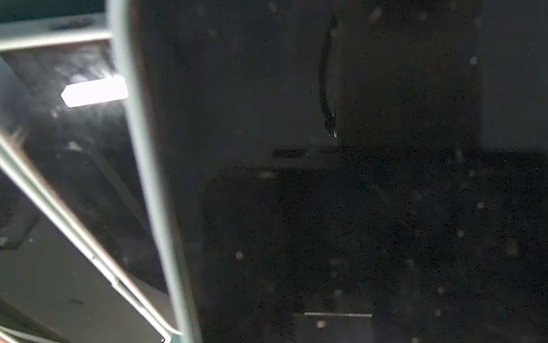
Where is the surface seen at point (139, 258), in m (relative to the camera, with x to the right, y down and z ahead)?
(-0.050, 0.032, 0.195)

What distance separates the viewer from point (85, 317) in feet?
0.762

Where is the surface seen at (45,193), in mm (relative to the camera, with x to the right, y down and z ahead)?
(-71, 7, 171)

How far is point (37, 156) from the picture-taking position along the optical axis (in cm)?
16.1

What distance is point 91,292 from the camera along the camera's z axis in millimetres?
217

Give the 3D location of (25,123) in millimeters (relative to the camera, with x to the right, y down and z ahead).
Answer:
(-67, -12, 152)

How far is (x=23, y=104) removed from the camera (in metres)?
0.146

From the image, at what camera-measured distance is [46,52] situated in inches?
5.29

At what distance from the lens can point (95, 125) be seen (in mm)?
149

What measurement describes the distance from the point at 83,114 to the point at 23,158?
2.8cm

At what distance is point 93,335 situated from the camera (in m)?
0.244

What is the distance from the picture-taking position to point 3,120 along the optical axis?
15.2 centimetres

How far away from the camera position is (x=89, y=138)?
0.153m
